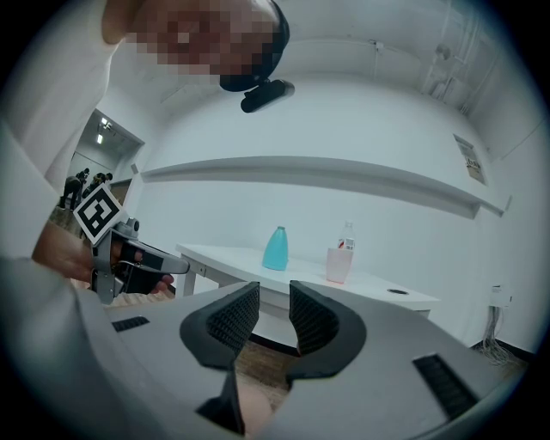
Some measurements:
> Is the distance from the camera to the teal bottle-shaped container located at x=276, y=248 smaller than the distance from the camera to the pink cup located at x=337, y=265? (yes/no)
No
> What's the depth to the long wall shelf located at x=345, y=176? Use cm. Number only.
93.5
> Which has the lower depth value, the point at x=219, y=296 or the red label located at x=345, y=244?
point at x=219, y=296
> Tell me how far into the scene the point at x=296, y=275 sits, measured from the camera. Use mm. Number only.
370
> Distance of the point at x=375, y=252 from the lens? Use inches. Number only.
29.7
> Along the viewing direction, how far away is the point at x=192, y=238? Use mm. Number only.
1245
